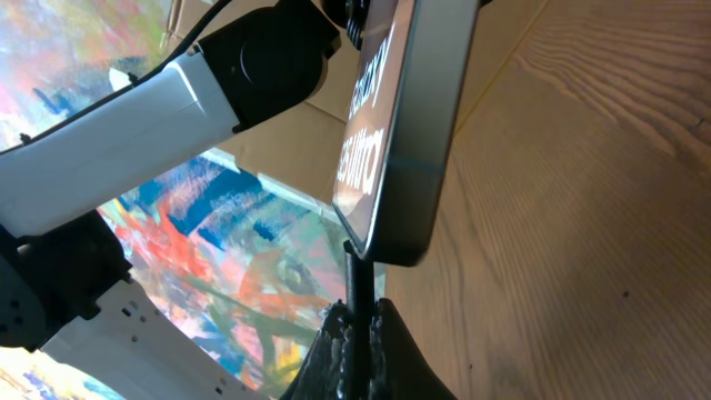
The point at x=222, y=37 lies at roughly 199 mm from the camera.
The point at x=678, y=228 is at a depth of 231 mm.
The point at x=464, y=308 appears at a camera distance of 416 mm.
